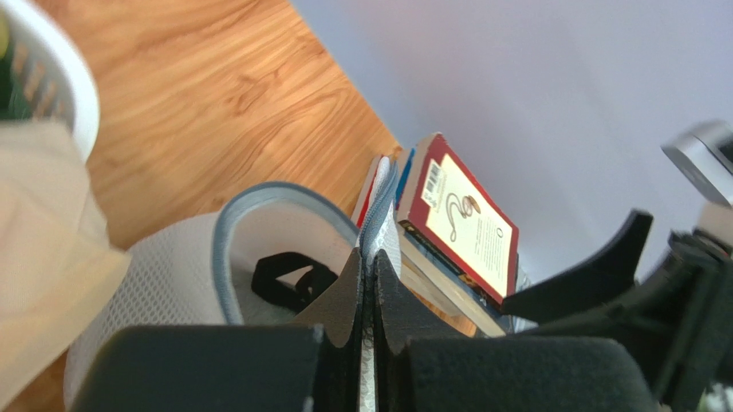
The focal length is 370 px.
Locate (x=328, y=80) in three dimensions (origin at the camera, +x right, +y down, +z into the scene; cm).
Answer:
(-5.5, -16.3, 47.1)

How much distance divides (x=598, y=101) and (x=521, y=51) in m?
0.114

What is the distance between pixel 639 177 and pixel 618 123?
89 mm

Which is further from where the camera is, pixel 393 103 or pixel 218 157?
pixel 393 103

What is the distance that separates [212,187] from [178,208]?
3.5 cm

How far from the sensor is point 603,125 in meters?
0.471

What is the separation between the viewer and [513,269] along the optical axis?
47.6 cm

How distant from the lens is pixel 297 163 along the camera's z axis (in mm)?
400

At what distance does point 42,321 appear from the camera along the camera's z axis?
0.134 meters

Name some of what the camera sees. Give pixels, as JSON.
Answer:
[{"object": "bra", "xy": [287, 279]}, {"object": "grey zipper band", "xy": [258, 194]}, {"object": "bag", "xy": [163, 283]}]

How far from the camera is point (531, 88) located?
1.544 feet

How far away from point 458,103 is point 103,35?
1.308 ft

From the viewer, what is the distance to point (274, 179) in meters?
0.375

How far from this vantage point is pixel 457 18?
44.5 cm

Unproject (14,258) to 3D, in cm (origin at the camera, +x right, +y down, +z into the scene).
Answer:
(-13.5, 1.9, 13.9)

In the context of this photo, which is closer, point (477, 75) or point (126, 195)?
point (126, 195)

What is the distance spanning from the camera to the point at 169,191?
30.1 centimetres

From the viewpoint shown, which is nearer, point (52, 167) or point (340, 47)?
point (52, 167)
